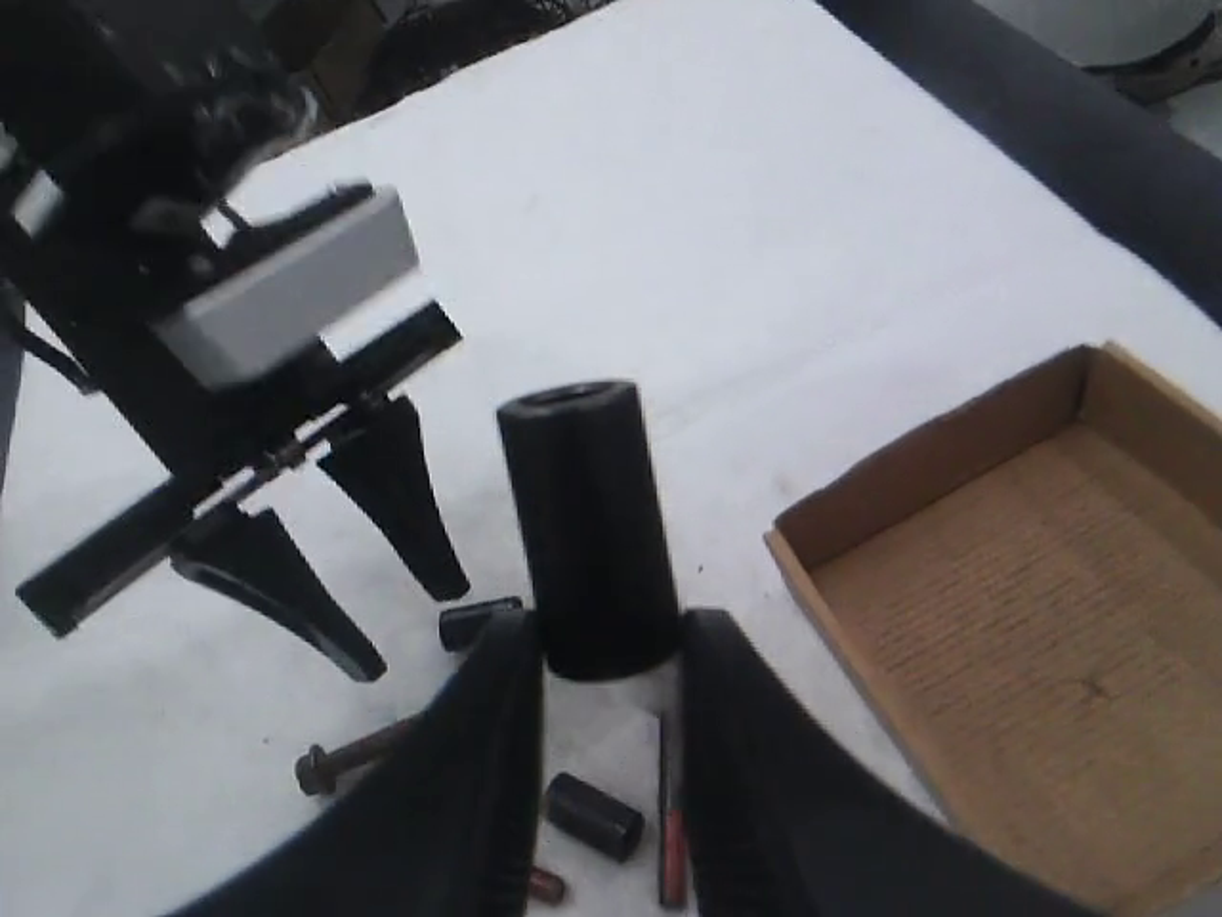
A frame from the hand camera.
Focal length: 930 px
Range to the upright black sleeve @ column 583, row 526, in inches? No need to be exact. The depth is 4 in.
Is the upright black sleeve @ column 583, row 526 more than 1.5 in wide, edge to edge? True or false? False
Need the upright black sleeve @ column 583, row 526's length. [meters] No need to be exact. 0.04 m.
